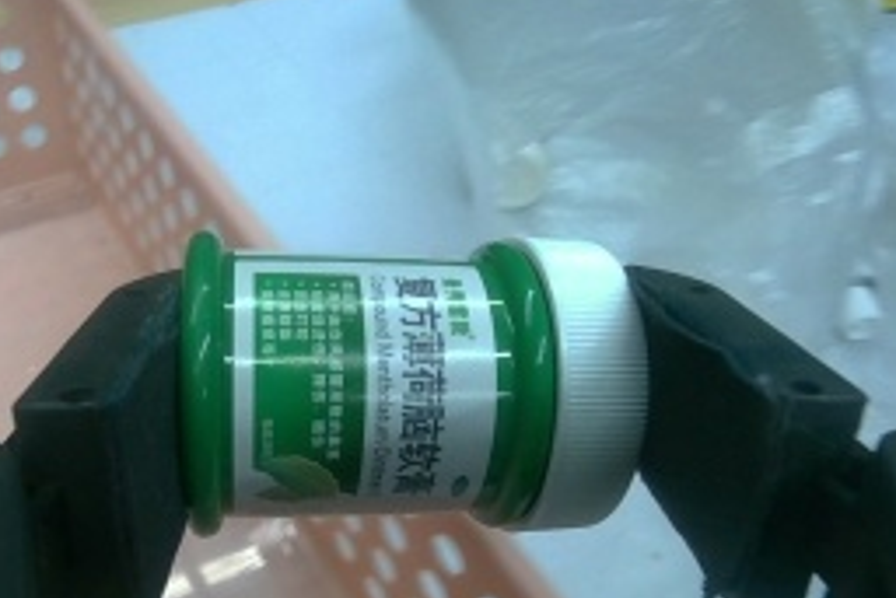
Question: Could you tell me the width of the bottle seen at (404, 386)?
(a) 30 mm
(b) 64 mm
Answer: a

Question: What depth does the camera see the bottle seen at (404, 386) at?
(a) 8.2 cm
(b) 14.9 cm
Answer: a

